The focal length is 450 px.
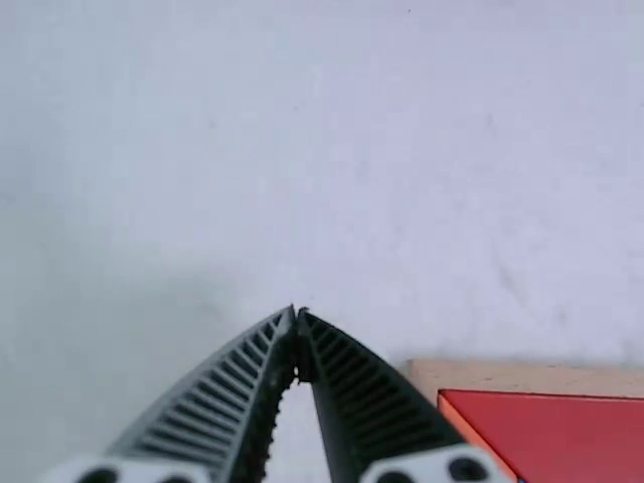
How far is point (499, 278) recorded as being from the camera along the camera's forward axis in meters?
0.176

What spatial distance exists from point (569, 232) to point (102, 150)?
0.193m

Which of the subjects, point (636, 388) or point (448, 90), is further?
point (448, 90)

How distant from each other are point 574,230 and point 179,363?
0.527ft

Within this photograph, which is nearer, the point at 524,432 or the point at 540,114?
the point at 524,432

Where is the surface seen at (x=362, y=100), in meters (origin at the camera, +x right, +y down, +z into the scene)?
(0.018, -0.064, 0.200)

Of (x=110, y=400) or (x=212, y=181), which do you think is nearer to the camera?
(x=110, y=400)

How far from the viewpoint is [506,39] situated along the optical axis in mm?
212

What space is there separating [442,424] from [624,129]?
0.589 feet

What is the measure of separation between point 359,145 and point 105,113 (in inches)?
4.28

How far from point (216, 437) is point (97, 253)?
0.118 meters

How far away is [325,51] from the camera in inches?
8.14

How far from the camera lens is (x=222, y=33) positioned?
208 millimetres

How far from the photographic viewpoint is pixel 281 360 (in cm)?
10.9

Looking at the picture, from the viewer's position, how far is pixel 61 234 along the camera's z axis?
0.577ft

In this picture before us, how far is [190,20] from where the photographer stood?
0.687 feet

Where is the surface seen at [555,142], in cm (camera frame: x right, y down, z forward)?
(10.0, -4.4, 19.6)

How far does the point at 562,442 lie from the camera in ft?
0.512

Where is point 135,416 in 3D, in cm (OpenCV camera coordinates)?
(-6.4, 5.9, 15.6)

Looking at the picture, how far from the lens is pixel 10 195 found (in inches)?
7.10

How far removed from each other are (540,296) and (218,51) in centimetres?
17.1
